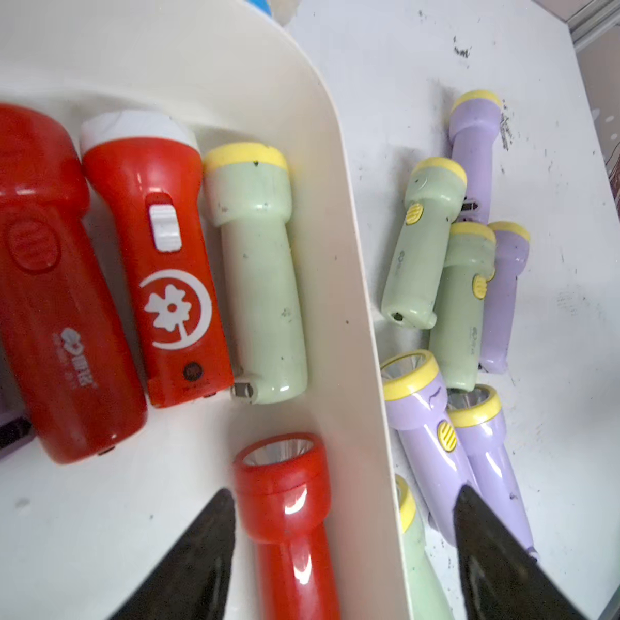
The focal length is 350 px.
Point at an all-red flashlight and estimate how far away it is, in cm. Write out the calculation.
Location: (281, 468)
Edges: (246, 531), (323, 525)
Apparent size = √((323 − 246)² + (531 − 525)²) = 77 px
Physical size ≈ 3.4 cm
Distance = focal length × physical size ÷ apparent size = 350 × 3.4 ÷ 77 = 15.5 cm
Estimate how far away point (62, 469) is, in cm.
14.4
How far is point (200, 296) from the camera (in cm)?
15.3
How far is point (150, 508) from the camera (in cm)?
15.8
